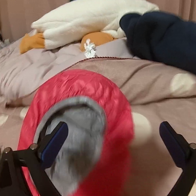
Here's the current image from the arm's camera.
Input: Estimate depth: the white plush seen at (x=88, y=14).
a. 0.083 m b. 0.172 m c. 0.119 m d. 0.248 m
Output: d. 0.248 m
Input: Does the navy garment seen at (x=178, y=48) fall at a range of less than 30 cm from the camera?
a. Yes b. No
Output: a. Yes
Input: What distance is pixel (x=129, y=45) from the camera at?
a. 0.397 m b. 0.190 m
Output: b. 0.190 m
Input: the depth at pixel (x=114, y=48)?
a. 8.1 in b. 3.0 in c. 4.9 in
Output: a. 8.1 in
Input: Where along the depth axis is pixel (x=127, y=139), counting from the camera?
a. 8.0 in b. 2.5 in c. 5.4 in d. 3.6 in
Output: c. 5.4 in
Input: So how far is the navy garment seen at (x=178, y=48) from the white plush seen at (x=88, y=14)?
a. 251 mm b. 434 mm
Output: a. 251 mm
